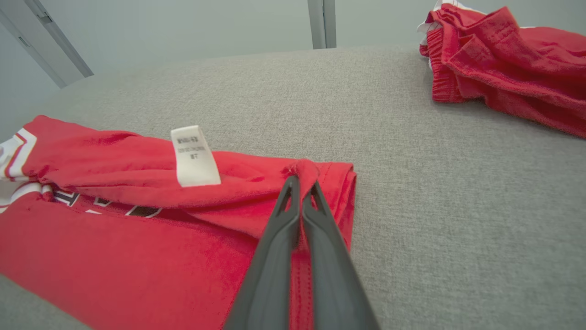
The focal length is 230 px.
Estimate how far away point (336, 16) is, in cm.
58.4
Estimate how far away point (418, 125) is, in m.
0.179
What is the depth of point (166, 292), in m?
0.124
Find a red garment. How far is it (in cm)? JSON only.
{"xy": [509, 64], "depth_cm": 15.0}
